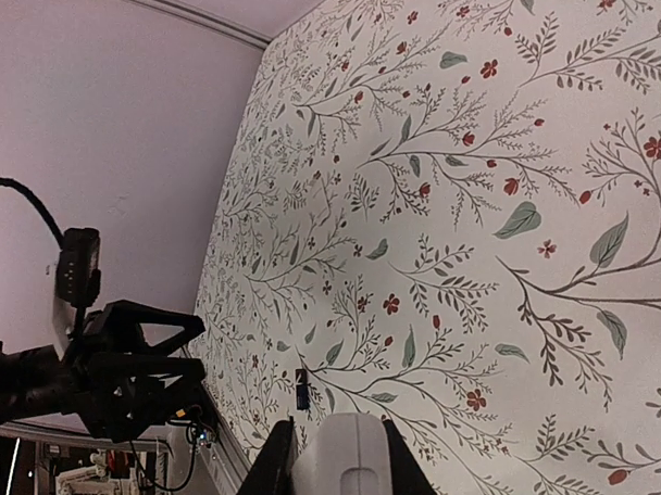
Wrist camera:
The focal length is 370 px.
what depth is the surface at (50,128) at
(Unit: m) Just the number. 0.581
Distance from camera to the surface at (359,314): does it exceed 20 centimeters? yes
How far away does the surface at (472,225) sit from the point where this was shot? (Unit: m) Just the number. 0.239
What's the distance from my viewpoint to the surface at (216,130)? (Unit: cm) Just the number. 77.4
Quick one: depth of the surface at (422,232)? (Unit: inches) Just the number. 10.9
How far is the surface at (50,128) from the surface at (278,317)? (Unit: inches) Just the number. 24.5
